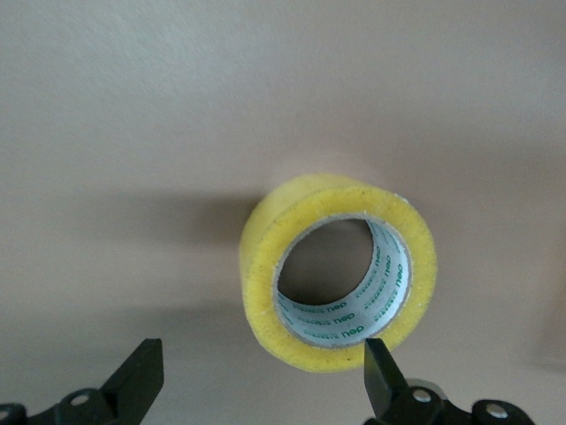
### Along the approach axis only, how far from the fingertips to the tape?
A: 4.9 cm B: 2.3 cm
B

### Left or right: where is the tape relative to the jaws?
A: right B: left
A

